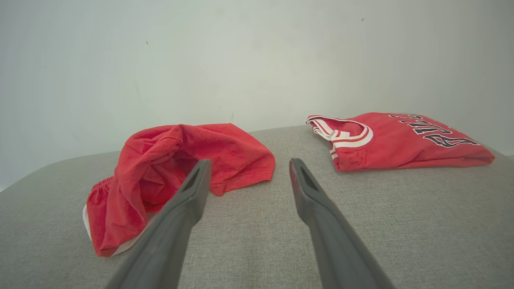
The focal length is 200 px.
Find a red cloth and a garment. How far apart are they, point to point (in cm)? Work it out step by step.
Red cloth: at (163, 151), depth ≈ 20.8 cm
Garment: at (380, 141), depth ≈ 28.3 cm
Difference across the image ≈ 27.8 cm
Depth difference = 28.3 - 20.8 = 7.5 cm
Straight-line distance = sqrt(difference across the image^2 + depth difference^2) = sqrt(27.8^2 + 7.5^2) = 28.8 cm
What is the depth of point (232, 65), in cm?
55.9
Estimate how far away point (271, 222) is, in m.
0.226
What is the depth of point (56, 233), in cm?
25.7
